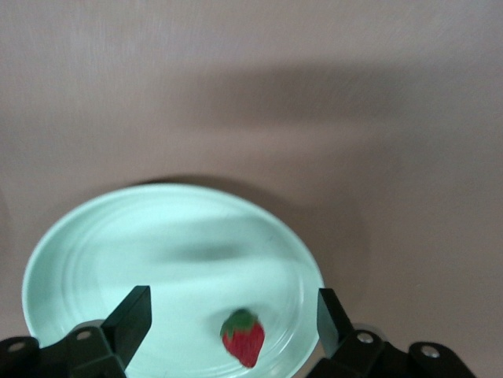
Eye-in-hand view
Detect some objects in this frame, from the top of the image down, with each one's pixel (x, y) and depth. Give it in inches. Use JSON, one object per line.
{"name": "light green plate", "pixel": [203, 254], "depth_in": 8.3}
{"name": "red strawberry", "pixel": [242, 335], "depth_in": 8.9}

